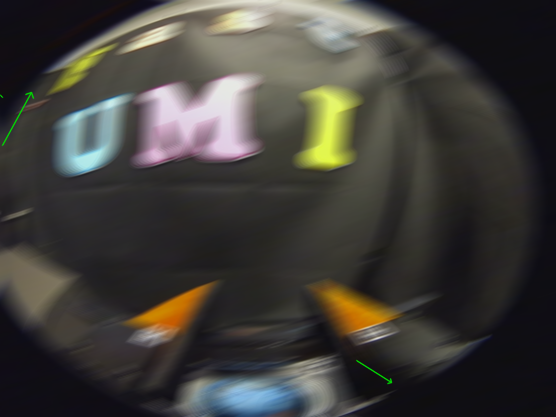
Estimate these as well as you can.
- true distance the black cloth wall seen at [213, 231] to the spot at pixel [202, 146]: 11.5 inches
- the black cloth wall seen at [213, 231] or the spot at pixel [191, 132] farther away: The black cloth wall seen at [213, 231]
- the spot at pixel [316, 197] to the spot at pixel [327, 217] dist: 3.4 inches
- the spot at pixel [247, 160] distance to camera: 19.9 inches
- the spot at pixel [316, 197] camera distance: 22.5 inches
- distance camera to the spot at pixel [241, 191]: 20.8 inches
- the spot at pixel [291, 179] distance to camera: 21.4 inches
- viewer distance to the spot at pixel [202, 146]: 18.5 inches
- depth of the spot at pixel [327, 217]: 23.5 inches
